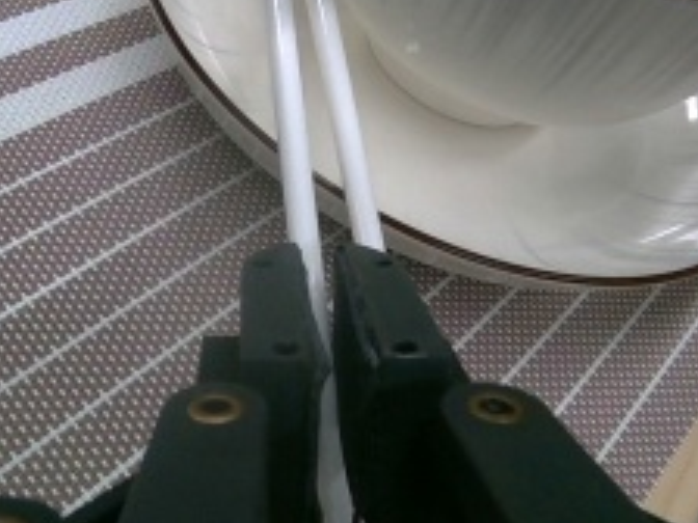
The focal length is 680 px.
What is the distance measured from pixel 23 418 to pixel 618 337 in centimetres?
14.1

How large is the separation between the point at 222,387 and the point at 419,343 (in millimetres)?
23

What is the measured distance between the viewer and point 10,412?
116 mm

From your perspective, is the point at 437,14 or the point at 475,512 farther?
the point at 437,14

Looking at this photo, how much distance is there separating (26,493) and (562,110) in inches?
5.14

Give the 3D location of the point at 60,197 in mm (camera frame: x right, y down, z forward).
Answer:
(-64, -14, 142)

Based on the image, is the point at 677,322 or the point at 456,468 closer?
the point at 456,468

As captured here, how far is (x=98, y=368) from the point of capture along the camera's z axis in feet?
0.415

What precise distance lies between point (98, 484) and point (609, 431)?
0.373 feet

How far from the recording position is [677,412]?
0.174 meters

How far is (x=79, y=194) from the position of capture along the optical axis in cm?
14.4

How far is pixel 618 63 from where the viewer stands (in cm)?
13.6

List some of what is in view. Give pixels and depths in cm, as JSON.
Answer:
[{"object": "white plate", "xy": [590, 197], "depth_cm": 19.2}]

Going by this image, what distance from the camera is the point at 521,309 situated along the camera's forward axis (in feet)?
0.570

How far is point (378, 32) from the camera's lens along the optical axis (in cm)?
15.4

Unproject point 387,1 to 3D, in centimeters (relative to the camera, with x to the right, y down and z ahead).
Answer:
(0.8, -5.4, 14.3)

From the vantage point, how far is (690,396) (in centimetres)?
17.8

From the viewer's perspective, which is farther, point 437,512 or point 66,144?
point 66,144
